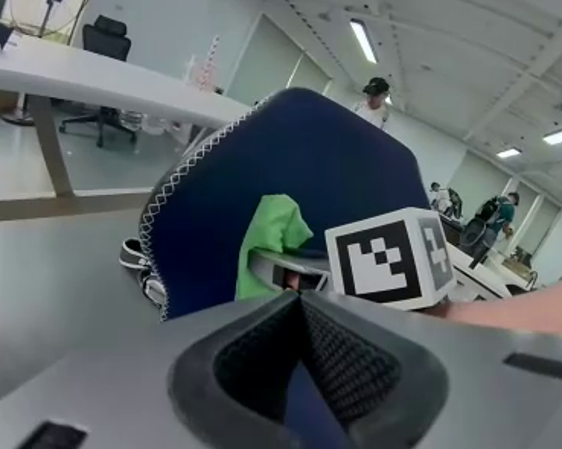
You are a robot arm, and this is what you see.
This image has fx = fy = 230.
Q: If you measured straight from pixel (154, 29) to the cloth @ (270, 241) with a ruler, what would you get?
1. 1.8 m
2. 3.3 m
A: 2
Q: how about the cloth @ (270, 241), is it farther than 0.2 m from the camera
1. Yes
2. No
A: 1
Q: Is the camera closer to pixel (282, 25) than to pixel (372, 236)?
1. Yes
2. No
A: 2
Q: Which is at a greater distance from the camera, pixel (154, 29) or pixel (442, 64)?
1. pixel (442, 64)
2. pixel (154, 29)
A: 1
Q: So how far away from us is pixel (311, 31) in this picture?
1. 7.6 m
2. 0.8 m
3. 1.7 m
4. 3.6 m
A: 4
